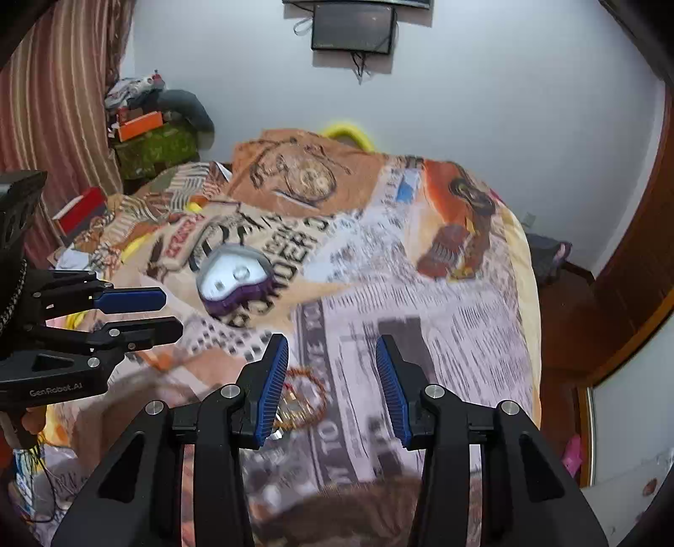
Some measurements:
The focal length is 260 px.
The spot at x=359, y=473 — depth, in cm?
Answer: 14.8 cm
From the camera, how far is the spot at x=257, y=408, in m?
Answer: 0.072 m
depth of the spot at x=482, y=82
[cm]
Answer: 84.8 cm
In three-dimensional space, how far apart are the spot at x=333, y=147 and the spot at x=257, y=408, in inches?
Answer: 30.2 in
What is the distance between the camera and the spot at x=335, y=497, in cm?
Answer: 12.9 cm
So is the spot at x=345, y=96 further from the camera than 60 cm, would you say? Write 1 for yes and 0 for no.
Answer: 1
